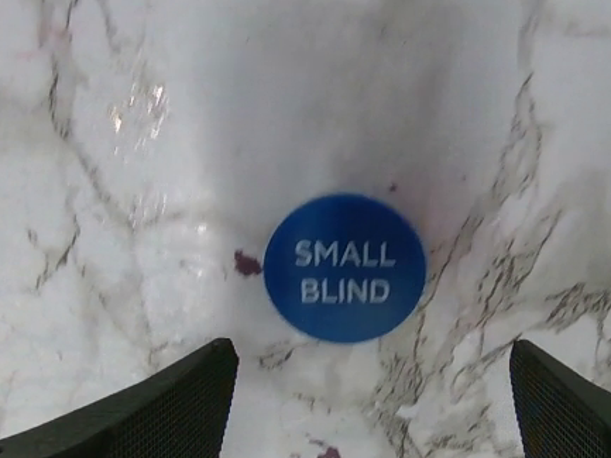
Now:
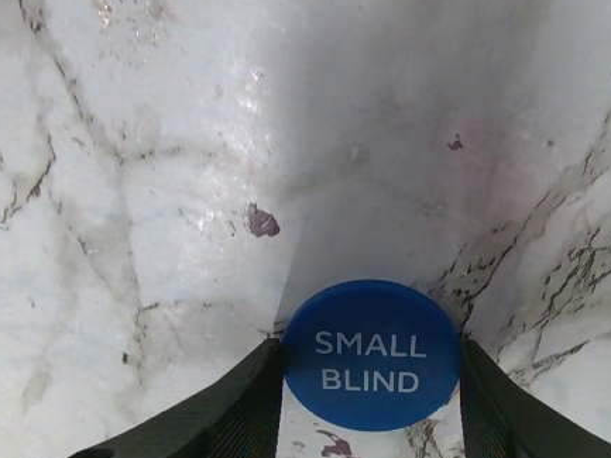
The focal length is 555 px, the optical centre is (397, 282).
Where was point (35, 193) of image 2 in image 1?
[63, 262]
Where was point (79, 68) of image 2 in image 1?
[98, 160]
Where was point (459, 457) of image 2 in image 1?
[434, 451]
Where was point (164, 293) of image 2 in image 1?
[171, 334]
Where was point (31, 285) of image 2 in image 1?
[59, 340]
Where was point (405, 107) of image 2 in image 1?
[351, 164]
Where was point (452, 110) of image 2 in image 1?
[386, 162]
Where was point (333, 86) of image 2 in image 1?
[294, 154]
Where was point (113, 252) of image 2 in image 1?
[128, 304]
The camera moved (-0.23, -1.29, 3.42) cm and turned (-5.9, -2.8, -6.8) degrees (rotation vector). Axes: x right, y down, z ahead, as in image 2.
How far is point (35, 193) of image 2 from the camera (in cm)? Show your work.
Match in image 1: (63, 262)
Lens distortion: small
With the camera's turn undone = (63, 262) rotated by (5.9, 2.8, 6.8) degrees = (103, 168)
Shift in x = 103 - 35 = 68 px
Pixels from centre = 103 - 397 = -294 px
Depth = (focal length · move right - pixels from centre · move ahead) / shift = (555 · (-0.23) - (-294) · 3.42) / 68 = (-127.65 - (-1005.48)) / 68 = 877.83 / 68 = 12.9 cm
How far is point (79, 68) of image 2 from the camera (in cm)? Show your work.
Match in image 1: (98, 160)
Lens distortion: small
With the camera's turn undone = (98, 160) rotated by (5.9, 2.8, 6.8) degrees = (143, 69)
Shift in x = 143 - 79 = 64 px
Pixels from centre = 143 - 397 = -254 px
Depth = (focal length · move right - pixels from centre · move ahead) / shift = (555 · (-0.23) - (-254) · 3.42) / 64 = (-127.65 - (-868.68)) / 64 = 741.03 / 64 = 11.6 cm
